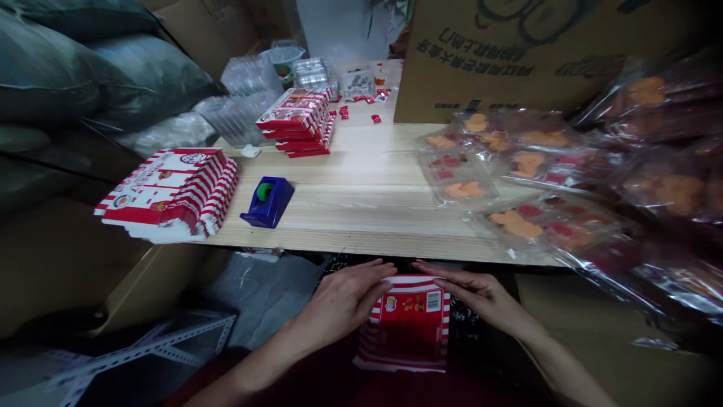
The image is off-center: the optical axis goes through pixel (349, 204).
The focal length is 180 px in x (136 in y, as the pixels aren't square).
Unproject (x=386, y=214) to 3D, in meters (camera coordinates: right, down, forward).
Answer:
(0.087, 0.030, 0.417)

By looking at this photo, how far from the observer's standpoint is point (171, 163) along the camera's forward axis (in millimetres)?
407

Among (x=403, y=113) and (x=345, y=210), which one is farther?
(x=403, y=113)

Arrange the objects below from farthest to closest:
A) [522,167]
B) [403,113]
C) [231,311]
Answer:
[231,311], [403,113], [522,167]

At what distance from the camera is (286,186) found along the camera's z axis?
0.44m

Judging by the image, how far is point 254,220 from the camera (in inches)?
14.79

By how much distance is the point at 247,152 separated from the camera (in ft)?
1.88

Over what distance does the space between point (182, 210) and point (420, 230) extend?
1.625 feet

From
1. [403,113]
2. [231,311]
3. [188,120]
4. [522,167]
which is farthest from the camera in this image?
[231,311]

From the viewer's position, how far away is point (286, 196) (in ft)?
1.46

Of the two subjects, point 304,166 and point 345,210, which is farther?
point 304,166

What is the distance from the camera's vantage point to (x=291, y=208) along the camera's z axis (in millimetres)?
454

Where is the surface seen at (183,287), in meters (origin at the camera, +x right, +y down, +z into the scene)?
(-0.767, 0.507, 0.824)

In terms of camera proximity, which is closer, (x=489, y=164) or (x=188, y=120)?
(x=489, y=164)

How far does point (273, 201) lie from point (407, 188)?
328 mm

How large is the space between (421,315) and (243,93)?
84.5cm

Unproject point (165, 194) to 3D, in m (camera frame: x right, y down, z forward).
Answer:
(-0.369, -0.029, 0.358)

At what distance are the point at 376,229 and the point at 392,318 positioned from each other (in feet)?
0.66

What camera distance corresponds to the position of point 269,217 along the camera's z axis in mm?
400

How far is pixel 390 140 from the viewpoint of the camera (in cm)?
57.6

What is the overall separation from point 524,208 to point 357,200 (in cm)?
36.5

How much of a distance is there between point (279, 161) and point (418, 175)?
1.381 ft

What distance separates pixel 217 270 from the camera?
1.05 metres
